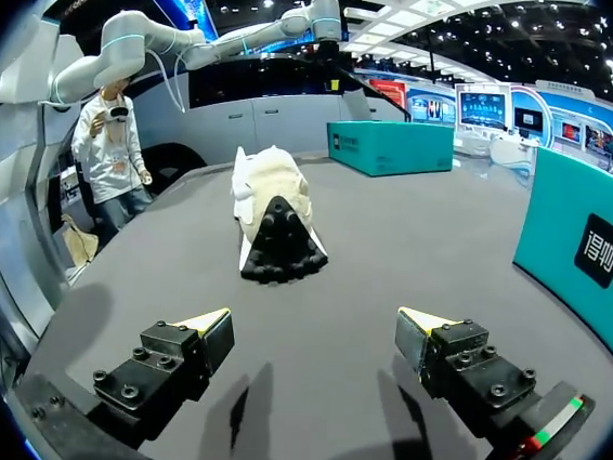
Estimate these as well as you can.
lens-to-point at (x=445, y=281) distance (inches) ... 7.5
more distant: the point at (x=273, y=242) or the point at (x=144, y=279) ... point at (x=144, y=279)
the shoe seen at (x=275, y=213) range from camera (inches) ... 7.4
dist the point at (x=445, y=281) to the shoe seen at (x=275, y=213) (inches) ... 6.8
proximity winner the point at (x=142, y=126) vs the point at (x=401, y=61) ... point at (x=142, y=126)
